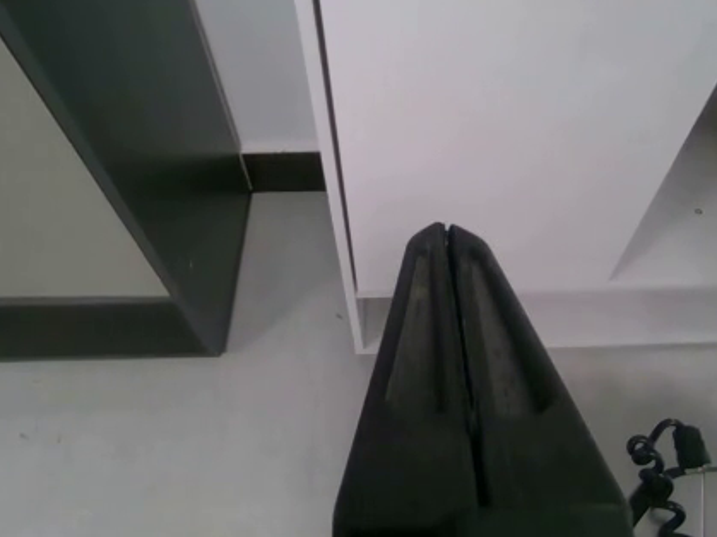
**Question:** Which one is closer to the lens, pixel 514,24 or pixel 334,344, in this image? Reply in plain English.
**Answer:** Pixel 514,24 sits closer.

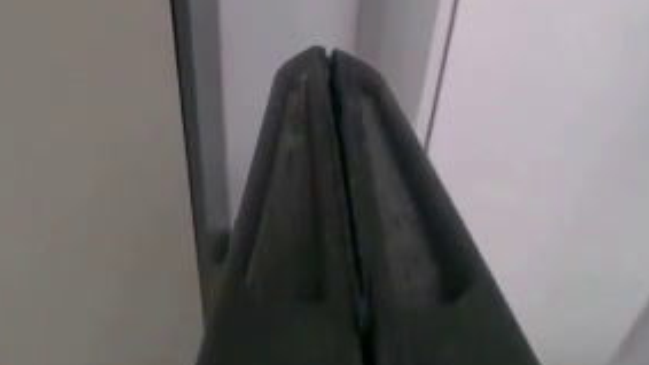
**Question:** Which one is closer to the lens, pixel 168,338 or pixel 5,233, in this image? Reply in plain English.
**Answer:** Pixel 5,233 sits closer.

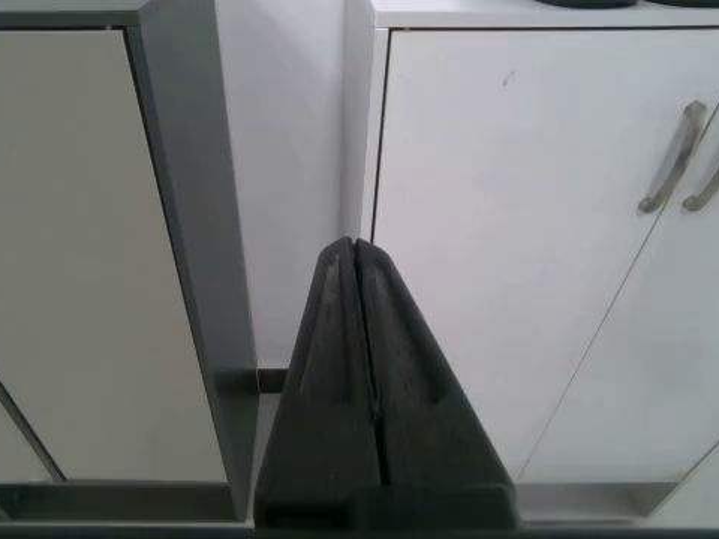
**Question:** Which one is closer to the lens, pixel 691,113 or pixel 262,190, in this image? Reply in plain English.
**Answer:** Pixel 691,113 sits closer.

